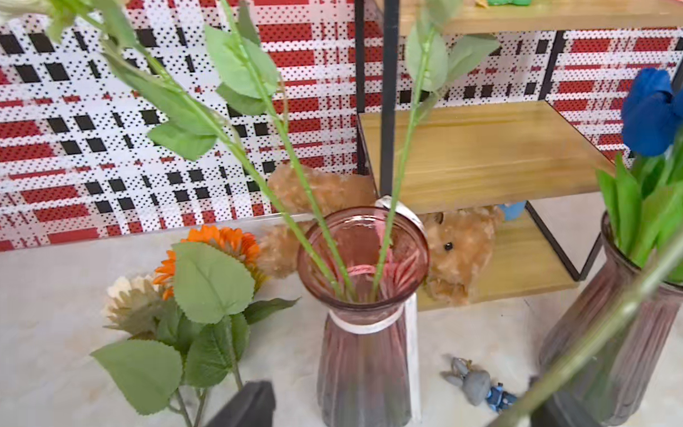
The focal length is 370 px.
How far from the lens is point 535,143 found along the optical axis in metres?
0.446

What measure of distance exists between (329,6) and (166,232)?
0.411m

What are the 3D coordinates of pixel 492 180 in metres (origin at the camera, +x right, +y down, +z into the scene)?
(0.170, -0.035, 0.398)

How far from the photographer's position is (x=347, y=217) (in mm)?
315

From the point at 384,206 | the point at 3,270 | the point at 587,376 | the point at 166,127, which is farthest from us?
the point at 3,270

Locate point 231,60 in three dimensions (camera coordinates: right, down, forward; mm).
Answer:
(-71, -96, 258)

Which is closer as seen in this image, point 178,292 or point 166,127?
point 166,127

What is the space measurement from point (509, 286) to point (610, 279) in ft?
0.660

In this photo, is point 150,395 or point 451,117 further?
point 451,117

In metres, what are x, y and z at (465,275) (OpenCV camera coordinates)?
(0.157, 0.072, 0.456)

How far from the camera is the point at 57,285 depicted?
0.578 meters

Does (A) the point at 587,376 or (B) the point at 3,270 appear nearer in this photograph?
(A) the point at 587,376

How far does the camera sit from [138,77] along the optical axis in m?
0.230

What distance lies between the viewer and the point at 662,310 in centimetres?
27.5

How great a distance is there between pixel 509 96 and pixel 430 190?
32.4 cm

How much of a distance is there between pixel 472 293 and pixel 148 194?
0.515 meters

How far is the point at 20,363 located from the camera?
49.7cm

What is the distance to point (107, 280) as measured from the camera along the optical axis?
0.575 m

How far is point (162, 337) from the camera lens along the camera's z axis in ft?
1.492

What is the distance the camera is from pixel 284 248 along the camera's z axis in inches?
18.47

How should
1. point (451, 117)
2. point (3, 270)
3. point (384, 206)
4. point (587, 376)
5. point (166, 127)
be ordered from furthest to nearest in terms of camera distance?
point (3, 270) > point (451, 117) > point (587, 376) > point (384, 206) > point (166, 127)

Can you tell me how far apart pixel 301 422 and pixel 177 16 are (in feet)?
1.510

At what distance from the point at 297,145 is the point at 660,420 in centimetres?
57.6
